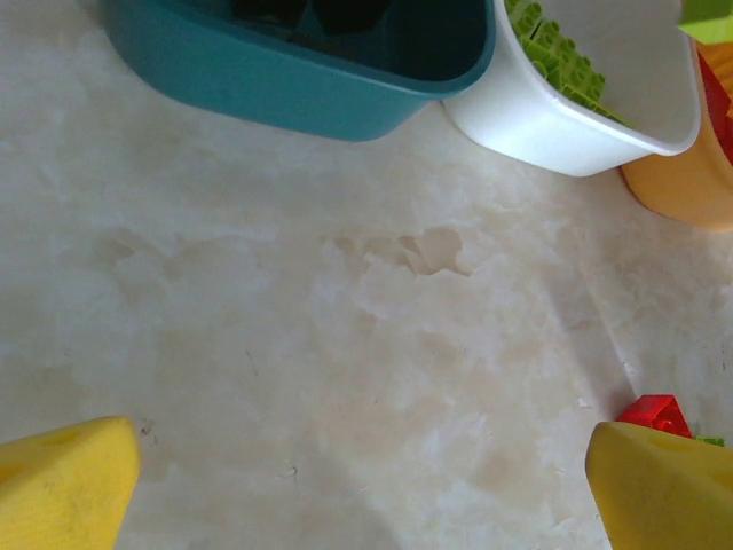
Does the surface at [696, 89] fall at a range of less than 600 mm from the camera? (Y/N)
Answer:
Y
More than 100 mm between the camera and the surface at [490, 533]? (Y/N)
Answer:
Y
Which sits in front relative to the camera, the surface at [38, 338] or the surface at [581, 466]?
Answer:
the surface at [38, 338]
How far does the camera sit from the red brick at [653, 408]? No need to be exact.
Answer:
roughly 259 mm
Camera-to-surface at [391, 363] range? No need to be exact.
Answer:
roughly 211 mm
Guess how far the surface at [696, 261] is from the lens. No need to be exact.
Answer:
roughly 354 mm
